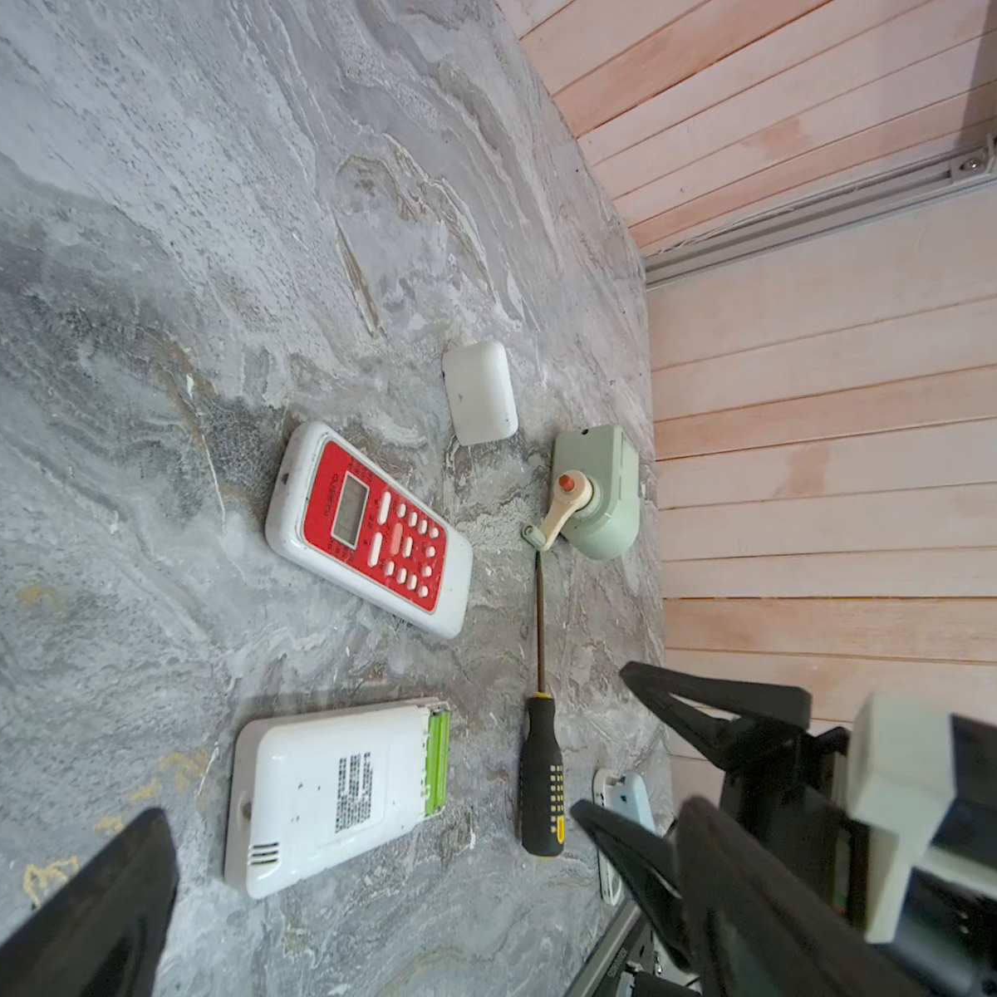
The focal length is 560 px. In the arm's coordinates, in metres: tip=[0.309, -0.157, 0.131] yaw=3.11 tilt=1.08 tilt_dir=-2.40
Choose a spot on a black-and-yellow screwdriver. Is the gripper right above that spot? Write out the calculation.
Black-and-yellow screwdriver: at (541, 778)
Spot straight below the gripper: (88, 753)
Offset right in the image ≈ 0.276 m
Offset up in the image ≈ -0.055 m
Image right, in the arm's axes = (cos(yaw), sin(yaw)) = (cos(3.11), sin(3.11)) = (-1.000, 0.032)
Image up, in the arm's axes = (-sin(yaw), cos(yaw)) = (-0.032, -1.000)
Move = offset right · image right + offset up · image up = 0.276 · (-1.000, 0.032) + (-0.055) · (-0.032, -1.000) = (-0.274, 0.064) m
Goal = tip + move = (0.309, -0.157) + (-0.274, 0.064) = (0.035, -0.093) m
Distance to move = √((-0.274)² + 0.064²) = 0.281 m
Lined up (within 0.02 m)? 0.281 ≥ 0.02, so no
